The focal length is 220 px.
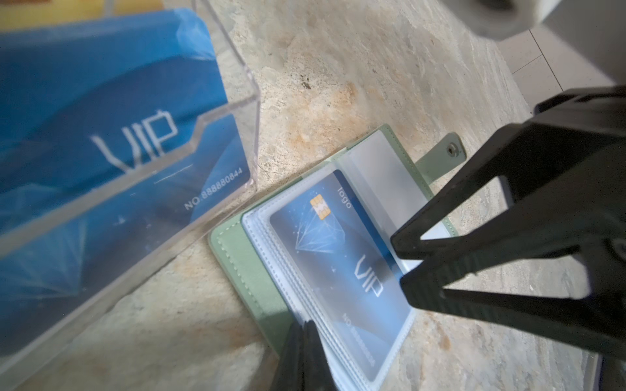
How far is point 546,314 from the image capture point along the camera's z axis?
0.257 ft

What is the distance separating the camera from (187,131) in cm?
7.1

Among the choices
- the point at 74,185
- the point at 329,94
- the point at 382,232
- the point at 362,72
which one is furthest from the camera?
the point at 362,72

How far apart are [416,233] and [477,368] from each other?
0.117 m

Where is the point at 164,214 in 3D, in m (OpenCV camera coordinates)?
(-0.047, 0.002, 0.075)

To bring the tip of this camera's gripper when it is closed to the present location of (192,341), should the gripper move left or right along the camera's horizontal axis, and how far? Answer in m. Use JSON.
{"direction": "left", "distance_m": 0.040}

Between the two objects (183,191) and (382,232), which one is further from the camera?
(382,232)

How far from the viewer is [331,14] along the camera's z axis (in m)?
0.194

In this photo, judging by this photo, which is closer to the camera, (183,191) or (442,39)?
(183,191)

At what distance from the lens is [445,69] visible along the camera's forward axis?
0.291 meters

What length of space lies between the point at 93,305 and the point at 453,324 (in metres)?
0.201

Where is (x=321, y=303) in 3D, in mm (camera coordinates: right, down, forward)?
(9, 40, 99)

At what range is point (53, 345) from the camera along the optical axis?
0.065 m

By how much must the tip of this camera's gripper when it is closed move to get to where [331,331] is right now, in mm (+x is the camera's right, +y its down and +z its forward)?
(14, 1, 4)

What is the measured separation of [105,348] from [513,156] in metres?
0.174

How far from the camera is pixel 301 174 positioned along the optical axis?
0.418 ft

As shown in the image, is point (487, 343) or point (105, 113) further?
point (487, 343)

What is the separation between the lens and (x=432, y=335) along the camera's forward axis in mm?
143

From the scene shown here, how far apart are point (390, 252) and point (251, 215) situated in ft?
0.277

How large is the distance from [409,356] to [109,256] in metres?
0.153

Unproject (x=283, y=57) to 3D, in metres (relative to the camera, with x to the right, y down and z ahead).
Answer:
(-0.013, -0.096, 0.149)

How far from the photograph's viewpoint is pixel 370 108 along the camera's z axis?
0.181 m

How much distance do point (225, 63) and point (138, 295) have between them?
8.1 centimetres

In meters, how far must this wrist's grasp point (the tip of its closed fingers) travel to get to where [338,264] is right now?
0.034

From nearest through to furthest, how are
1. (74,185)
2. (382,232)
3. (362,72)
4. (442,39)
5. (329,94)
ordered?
(74,185), (382,232), (329,94), (362,72), (442,39)

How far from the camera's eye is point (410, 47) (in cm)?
25.5

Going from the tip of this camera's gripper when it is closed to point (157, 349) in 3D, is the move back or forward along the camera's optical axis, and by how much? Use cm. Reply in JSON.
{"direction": "back", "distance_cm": 1.8}
